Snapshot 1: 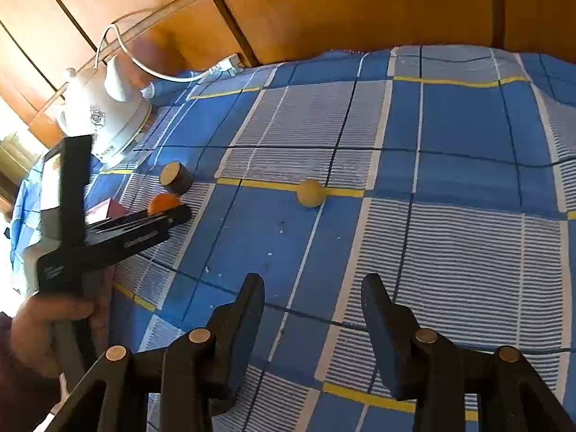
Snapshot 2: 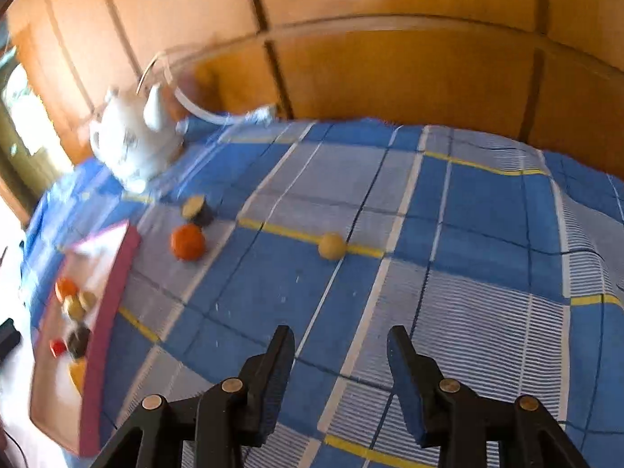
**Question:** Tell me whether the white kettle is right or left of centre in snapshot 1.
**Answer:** Left

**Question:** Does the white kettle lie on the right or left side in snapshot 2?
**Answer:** Left

